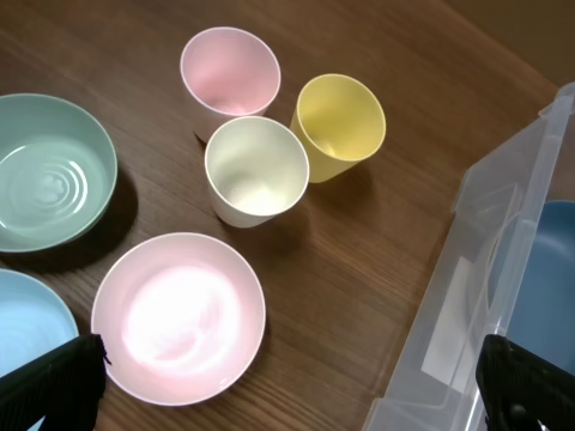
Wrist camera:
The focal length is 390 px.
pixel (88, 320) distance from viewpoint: 300 mm
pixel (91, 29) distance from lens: 367 mm
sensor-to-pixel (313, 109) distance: 353 mm
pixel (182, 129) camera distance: 362 mm
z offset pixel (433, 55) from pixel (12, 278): 207 mm
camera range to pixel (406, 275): 379 mm
